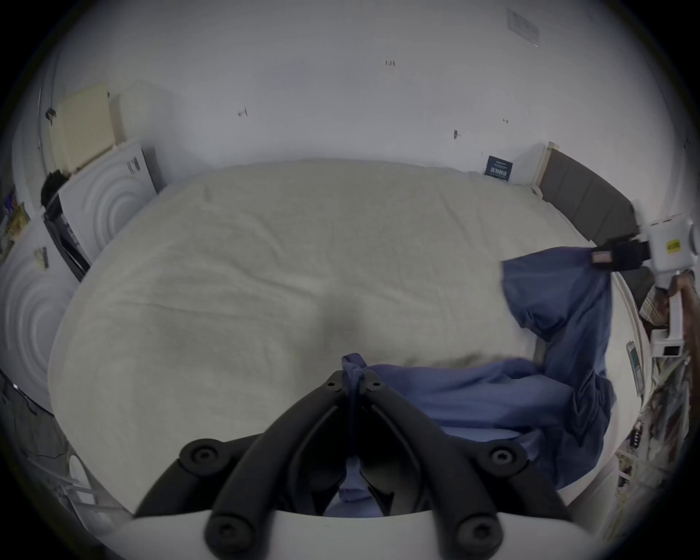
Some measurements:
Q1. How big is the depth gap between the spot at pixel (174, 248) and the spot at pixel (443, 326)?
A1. Around 9.3 centimeters deeper.

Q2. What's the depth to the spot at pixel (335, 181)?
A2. Its depth is about 58.4 centimeters.

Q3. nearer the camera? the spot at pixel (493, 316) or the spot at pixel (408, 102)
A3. Pretty sure it's the spot at pixel (493, 316).

